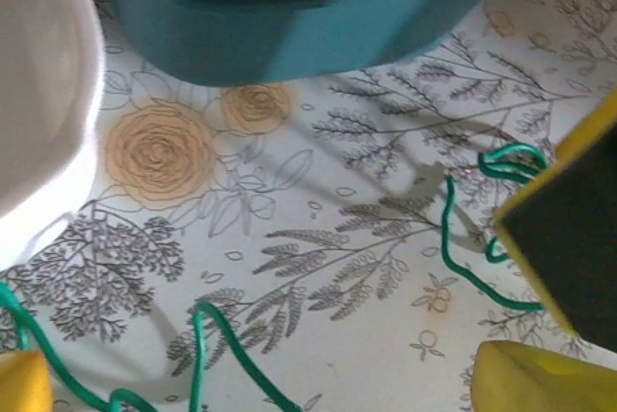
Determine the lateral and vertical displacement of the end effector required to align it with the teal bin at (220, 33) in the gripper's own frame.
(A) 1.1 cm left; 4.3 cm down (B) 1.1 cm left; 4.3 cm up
B
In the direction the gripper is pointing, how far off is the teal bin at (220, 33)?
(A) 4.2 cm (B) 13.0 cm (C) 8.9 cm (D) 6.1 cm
C
